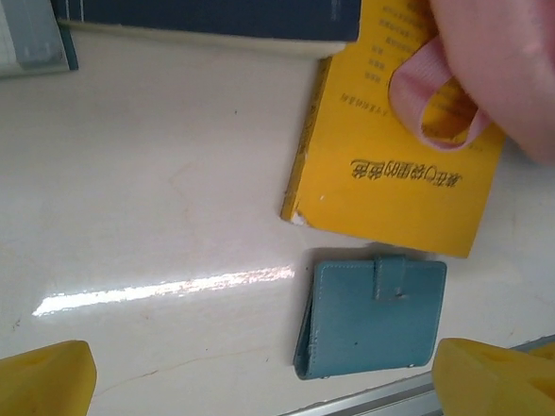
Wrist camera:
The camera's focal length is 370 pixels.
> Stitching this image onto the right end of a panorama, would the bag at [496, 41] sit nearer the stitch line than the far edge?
no
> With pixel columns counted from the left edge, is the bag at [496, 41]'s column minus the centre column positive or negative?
positive
